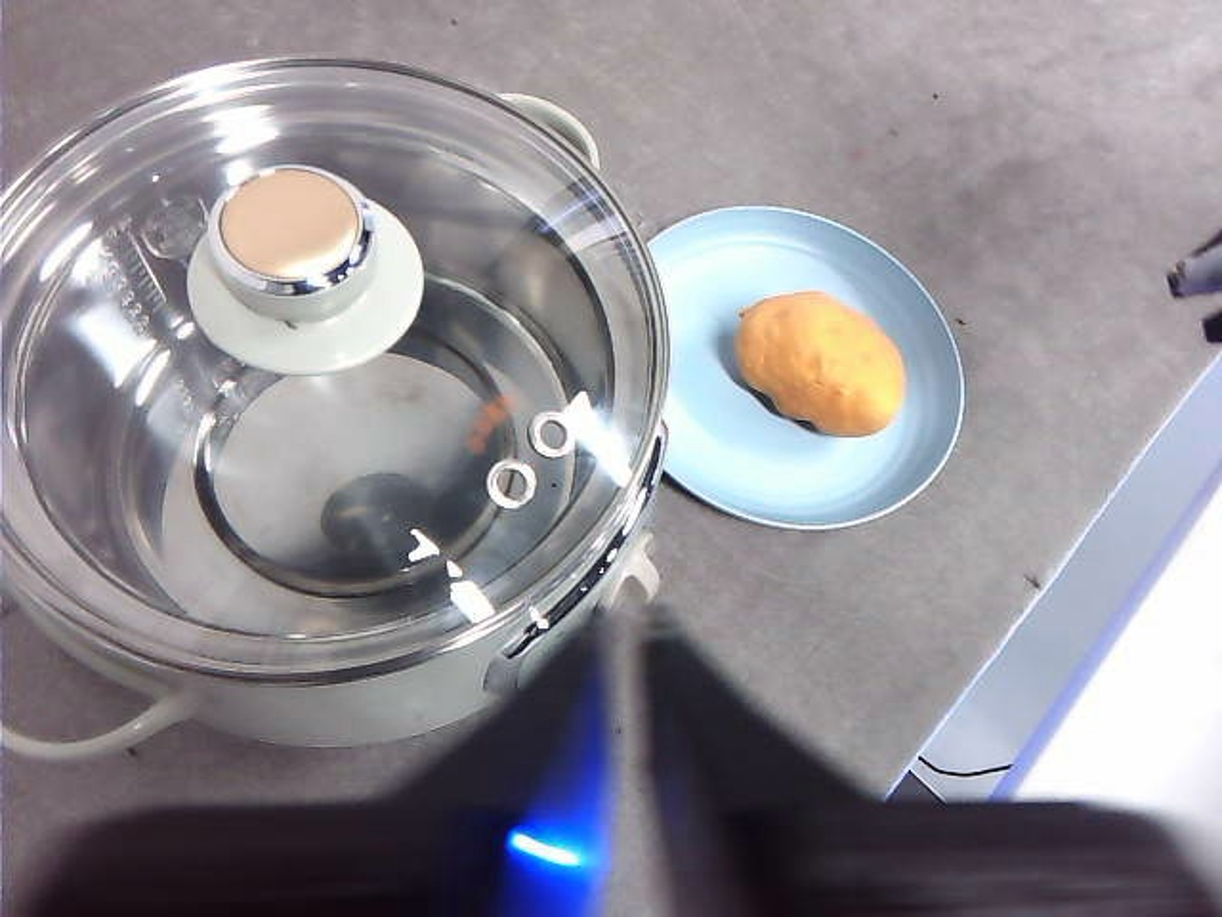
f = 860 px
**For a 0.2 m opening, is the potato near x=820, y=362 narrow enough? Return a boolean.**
True

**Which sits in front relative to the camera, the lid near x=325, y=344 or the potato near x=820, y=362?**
Should be the lid.

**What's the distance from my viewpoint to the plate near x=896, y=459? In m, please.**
0.471 m.

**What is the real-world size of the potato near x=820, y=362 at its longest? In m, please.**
About 0.094 m, I think.

